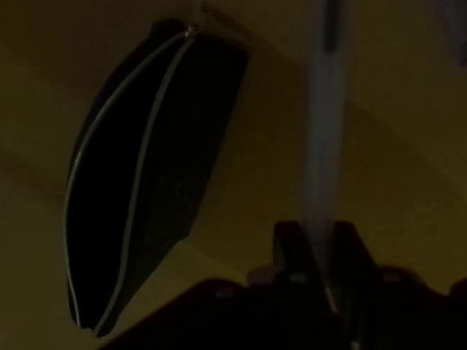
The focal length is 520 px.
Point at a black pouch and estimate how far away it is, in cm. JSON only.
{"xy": [160, 113], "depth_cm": 23.9}
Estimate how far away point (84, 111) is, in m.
0.371
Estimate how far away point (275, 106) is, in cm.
32.8
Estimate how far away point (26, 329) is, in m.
0.594
